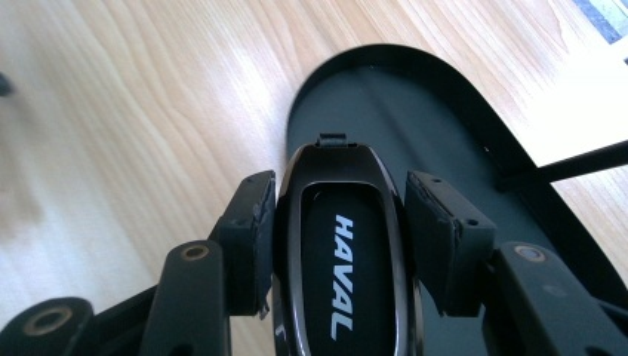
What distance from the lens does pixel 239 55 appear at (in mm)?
253

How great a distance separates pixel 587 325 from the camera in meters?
0.049

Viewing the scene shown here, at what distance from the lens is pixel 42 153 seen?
0.719 feet

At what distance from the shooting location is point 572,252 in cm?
24.1

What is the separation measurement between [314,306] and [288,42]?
23.0cm

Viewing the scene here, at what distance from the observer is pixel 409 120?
0.843ft

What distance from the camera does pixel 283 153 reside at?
24.0cm

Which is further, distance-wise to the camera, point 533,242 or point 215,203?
point 533,242

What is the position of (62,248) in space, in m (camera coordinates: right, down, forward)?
(-0.163, 0.046, 0.207)

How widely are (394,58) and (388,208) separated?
0.204 metres

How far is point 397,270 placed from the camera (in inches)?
3.31

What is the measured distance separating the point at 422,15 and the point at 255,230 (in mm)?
282

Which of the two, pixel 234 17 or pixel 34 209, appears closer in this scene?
pixel 34 209

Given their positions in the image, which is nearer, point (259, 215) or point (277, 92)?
point (259, 215)

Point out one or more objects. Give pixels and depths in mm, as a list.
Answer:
- dark oval tray (452, 140): 257 mm
- black key fob (341, 251): 87 mm

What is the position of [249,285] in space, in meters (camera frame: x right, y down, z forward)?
(-0.014, 0.024, 0.073)

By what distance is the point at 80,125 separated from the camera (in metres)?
0.226

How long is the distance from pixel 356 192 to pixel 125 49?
0.237 meters
